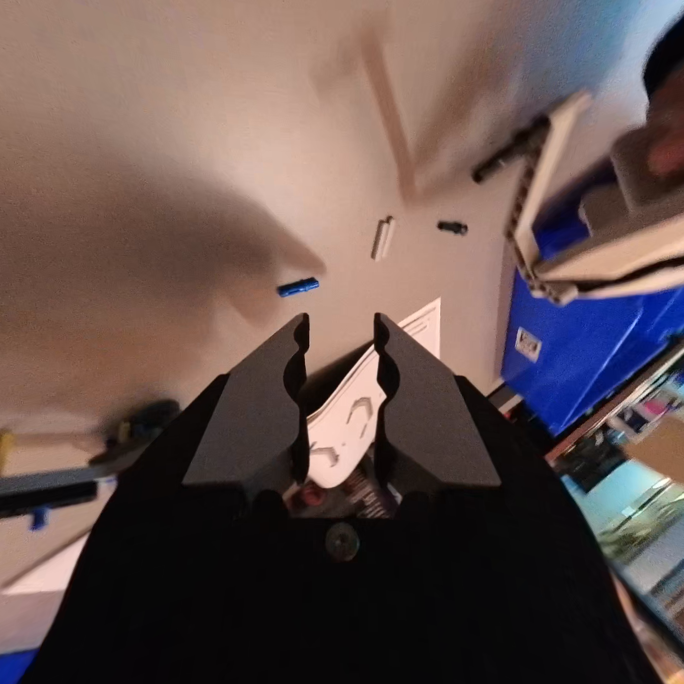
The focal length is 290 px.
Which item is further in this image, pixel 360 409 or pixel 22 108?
pixel 360 409

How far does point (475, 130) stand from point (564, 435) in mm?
1963

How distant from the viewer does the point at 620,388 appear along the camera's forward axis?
168.1 cm

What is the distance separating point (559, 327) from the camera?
27.1 centimetres

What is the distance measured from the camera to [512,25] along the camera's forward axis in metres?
0.14

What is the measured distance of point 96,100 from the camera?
0.298 feet

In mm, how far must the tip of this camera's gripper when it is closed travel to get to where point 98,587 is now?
125

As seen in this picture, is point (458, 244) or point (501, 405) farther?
point (501, 405)

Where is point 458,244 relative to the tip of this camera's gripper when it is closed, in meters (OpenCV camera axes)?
(0.088, -0.060, 0.065)

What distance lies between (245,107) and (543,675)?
164 mm

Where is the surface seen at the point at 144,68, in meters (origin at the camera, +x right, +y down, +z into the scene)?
(-0.063, -0.088, 0.092)

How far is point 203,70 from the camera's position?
0.323 feet

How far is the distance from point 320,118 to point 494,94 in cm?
10.8

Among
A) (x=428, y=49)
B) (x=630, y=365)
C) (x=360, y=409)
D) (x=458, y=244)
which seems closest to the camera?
(x=428, y=49)

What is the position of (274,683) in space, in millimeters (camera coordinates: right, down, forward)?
(-9, 44, 37)

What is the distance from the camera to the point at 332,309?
0.19 metres

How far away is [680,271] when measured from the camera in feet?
0.43

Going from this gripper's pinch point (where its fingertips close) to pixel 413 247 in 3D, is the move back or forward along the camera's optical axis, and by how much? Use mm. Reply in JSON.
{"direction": "forward", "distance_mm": 44}

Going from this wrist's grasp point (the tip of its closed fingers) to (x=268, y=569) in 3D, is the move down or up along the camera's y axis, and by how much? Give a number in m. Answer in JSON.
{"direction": "down", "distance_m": 0.051}

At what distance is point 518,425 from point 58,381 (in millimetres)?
2444

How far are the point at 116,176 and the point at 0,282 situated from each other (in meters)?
0.06

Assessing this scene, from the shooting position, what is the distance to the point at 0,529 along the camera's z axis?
0.17 meters

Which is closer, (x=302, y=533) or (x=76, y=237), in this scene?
(x=302, y=533)

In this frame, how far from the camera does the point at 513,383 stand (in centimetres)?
42.7

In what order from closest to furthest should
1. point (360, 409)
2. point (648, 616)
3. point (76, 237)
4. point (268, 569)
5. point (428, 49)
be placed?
point (268, 569), point (76, 237), point (428, 49), point (360, 409), point (648, 616)

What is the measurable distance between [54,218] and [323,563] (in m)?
0.14

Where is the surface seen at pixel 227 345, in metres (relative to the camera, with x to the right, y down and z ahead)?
(-0.067, 0.002, 0.169)
